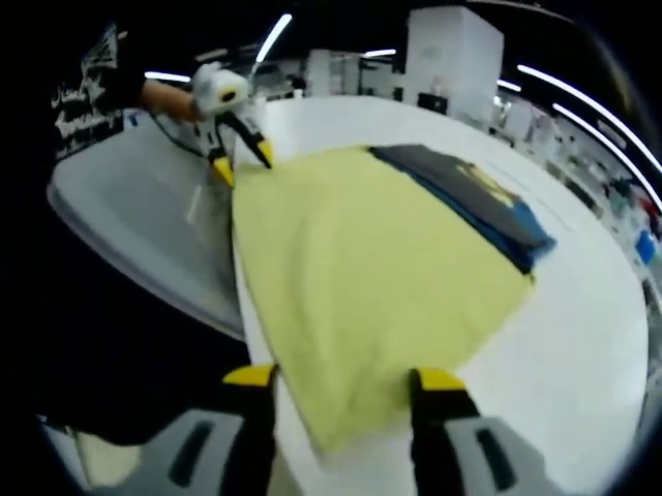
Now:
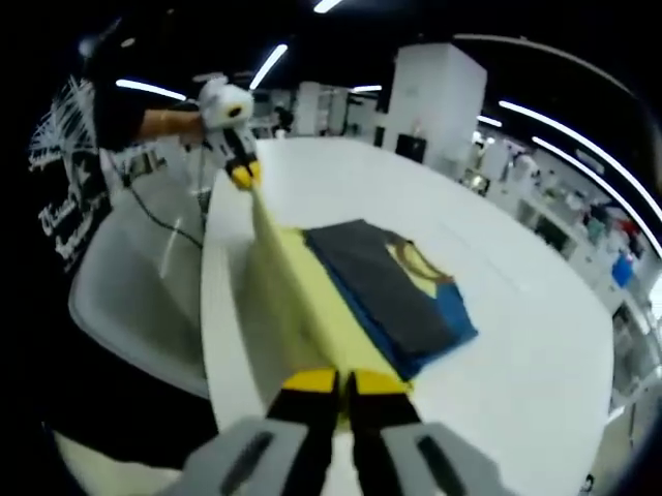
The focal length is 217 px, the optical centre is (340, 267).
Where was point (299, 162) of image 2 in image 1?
[328, 109]
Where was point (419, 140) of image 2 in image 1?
[440, 98]
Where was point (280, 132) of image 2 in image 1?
[298, 92]
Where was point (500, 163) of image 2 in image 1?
[524, 123]
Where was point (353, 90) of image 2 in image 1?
[365, 55]
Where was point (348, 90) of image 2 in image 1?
[360, 55]
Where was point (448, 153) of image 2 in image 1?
[471, 112]
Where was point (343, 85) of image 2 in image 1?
[355, 50]
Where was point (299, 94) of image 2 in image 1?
[309, 62]
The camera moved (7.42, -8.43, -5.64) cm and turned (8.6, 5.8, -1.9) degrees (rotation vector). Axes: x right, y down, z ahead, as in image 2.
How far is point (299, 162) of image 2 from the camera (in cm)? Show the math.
Match in image 1: (328, 109)
Lens distortion: too large to triangulate
Depth ≈ 86.8 cm
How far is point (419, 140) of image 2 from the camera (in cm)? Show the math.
Match in image 1: (440, 98)
Lens distortion: too large to triangulate
Depth ≈ 230.1 cm
